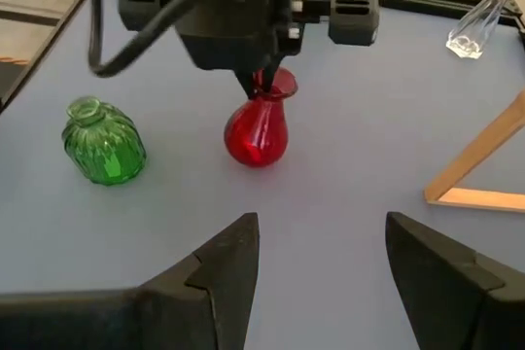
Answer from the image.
Operator: If the green ribbed vase located at (103, 142) and the red vase located at (258, 131) were accidentally swapped, on which side of the green ribbed vase located at (103, 142) would the red vase located at (258, 131) then be, right or left?
Robot: left
Operator: An arm moving in from the image's right side grabs the first object it reaches horizontally. Which is it, the red vase located at (258, 131) or the green ribbed vase located at (103, 142)?
Robot: the red vase
